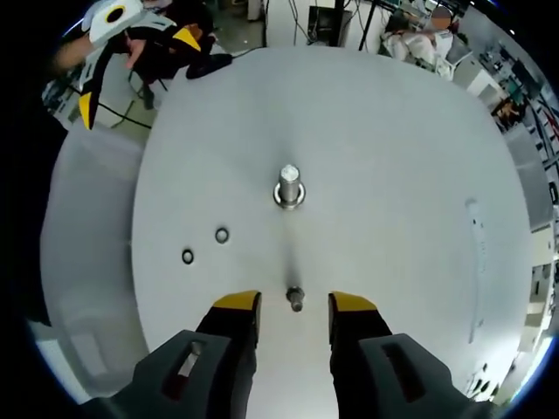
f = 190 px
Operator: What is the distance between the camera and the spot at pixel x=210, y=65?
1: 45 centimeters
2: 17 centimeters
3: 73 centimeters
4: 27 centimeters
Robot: 4: 27 centimeters
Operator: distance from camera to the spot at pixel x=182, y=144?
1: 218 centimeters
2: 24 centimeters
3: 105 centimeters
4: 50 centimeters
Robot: 2: 24 centimeters
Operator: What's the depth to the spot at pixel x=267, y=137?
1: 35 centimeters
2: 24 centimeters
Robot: 2: 24 centimeters
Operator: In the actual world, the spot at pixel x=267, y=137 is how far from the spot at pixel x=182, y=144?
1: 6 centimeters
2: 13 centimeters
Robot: 2: 13 centimeters
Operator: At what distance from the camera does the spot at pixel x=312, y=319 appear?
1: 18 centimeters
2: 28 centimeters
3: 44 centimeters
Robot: 1: 18 centimeters
